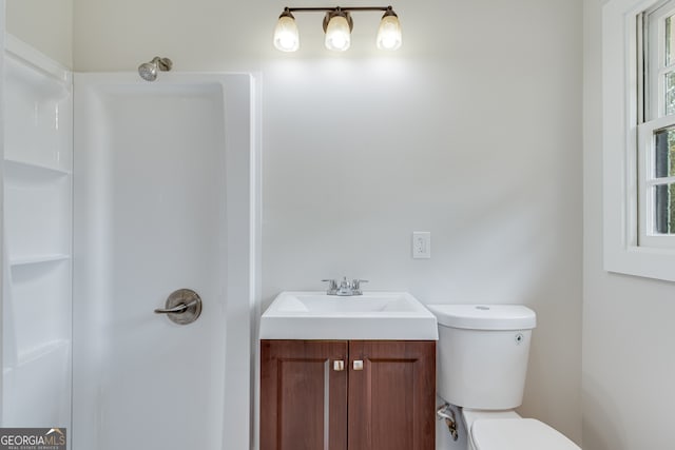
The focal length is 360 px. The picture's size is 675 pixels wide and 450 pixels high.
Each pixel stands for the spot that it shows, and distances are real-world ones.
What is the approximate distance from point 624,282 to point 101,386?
221 cm

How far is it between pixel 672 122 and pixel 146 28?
215cm

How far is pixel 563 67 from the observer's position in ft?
5.30

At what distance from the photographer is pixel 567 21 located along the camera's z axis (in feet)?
5.29

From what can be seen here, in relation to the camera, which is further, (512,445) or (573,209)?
(573,209)

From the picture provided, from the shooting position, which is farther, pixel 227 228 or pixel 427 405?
pixel 227 228

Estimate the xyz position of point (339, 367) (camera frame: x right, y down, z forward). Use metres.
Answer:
(0.01, 0.48, 1.22)

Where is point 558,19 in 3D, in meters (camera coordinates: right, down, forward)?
(0.99, -0.92, 1.61)

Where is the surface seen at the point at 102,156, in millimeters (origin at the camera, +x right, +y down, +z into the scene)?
(-1037, -303, 1588)

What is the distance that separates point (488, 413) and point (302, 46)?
1730 millimetres

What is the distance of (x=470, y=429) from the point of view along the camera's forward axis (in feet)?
4.18

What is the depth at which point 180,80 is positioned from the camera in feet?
5.02

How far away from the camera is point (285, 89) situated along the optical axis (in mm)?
1615

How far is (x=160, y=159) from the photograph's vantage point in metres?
1.60

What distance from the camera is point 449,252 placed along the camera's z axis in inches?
63.6

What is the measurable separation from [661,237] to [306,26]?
5.40 ft

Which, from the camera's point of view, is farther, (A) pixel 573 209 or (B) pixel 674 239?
(A) pixel 573 209

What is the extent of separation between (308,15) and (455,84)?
2.39ft

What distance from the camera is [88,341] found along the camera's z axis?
155 cm

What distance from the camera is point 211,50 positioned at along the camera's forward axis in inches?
63.9

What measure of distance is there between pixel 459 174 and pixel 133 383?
1.72 meters
